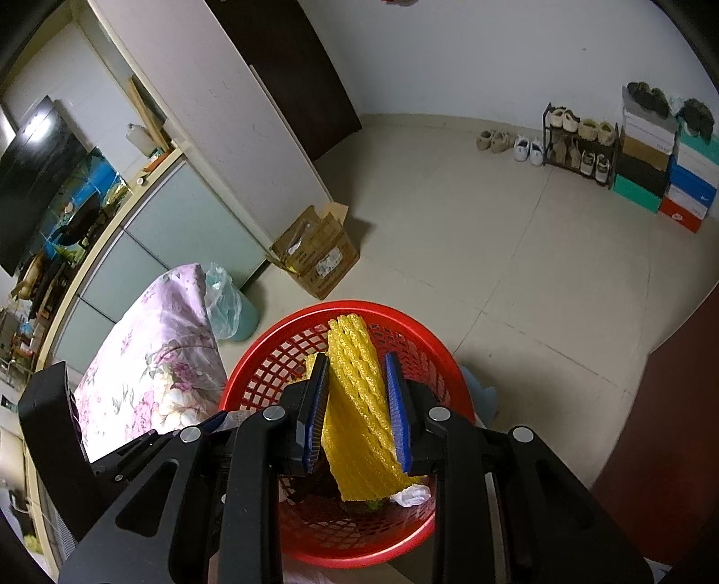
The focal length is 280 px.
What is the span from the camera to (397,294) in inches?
40.29

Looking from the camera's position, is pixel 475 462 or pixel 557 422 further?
pixel 557 422

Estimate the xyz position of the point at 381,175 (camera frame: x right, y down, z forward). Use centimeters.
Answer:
(14.0, -69.0, 150.1)

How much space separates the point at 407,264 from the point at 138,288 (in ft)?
3.817

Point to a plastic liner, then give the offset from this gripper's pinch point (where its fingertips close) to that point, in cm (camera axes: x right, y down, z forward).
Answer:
(229,305), offset (-51.8, 0.7, 91.5)

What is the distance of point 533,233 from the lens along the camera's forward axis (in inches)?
36.43

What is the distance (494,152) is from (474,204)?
485 millimetres

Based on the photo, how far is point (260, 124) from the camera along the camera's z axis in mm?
785

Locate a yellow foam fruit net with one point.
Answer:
[360,404]

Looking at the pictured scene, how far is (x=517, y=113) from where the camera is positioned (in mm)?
1149

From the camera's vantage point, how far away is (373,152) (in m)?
1.690

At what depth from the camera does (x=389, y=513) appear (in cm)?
18.5

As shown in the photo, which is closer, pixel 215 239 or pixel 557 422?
pixel 557 422

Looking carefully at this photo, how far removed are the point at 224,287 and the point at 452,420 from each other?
1.092 meters

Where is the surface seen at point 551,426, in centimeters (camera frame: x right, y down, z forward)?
(55.3, 37.3, 57.6)

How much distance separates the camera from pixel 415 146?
5.115ft

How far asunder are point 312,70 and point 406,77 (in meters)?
0.705

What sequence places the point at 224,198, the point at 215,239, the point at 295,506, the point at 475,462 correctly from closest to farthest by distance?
the point at 475,462 < the point at 295,506 < the point at 224,198 < the point at 215,239

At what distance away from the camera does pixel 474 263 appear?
0.965m
